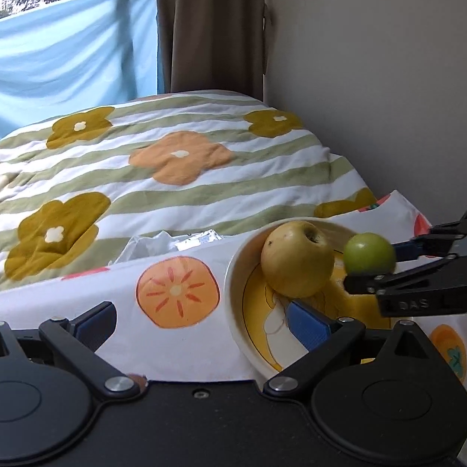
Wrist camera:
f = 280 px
<question>10 centimeters wide hole, the yellow apple near (298, 256) pass or not
Return JSON.</question>
<answer>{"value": true}</answer>
<question>Order the flowered quilt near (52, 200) and the yellow apple near (298, 256) by distance to the camera: which is closest? Return JSON.</question>
<answer>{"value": "yellow apple"}</answer>
